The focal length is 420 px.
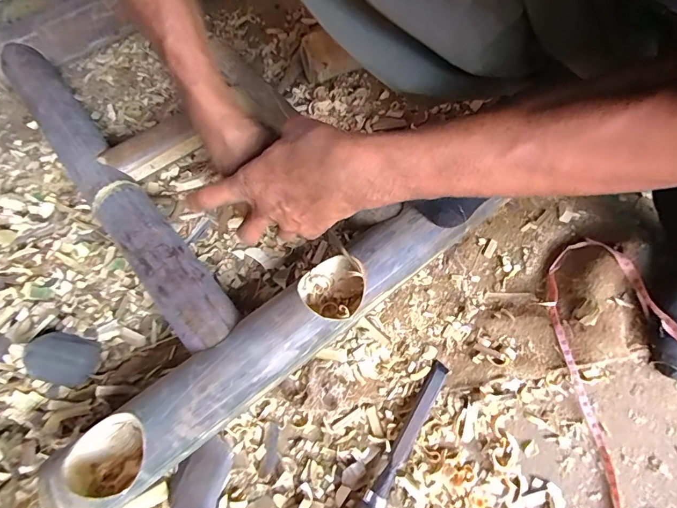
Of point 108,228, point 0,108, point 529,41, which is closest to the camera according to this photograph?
point 529,41

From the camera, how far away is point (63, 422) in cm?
40.4

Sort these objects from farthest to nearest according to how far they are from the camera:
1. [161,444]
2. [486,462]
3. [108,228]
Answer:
[108,228] > [486,462] > [161,444]

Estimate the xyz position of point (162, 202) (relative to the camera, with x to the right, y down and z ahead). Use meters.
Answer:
(-0.226, -0.066, 0.537)

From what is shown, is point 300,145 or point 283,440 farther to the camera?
point 283,440

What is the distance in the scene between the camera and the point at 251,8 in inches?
27.85

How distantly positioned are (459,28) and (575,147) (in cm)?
10.5

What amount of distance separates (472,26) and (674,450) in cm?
41.6

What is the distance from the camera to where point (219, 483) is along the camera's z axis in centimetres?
38.8

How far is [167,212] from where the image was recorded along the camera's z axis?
529mm

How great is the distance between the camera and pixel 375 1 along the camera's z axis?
0.777 ft

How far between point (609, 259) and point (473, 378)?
7.84 inches

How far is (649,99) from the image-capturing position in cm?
22.0

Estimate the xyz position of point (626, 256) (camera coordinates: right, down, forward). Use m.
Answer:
(0.310, 0.003, 0.444)

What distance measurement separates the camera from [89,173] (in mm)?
486

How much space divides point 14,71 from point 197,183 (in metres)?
0.310

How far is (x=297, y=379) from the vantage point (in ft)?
1.397

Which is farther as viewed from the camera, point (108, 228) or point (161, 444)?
point (108, 228)

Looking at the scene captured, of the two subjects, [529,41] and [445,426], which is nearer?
[529,41]

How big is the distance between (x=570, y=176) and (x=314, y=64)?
1.445 ft

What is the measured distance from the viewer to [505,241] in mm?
491

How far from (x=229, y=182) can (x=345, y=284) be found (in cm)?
17.8

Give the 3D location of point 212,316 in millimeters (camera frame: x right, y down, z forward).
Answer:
(-121, 60, 402)
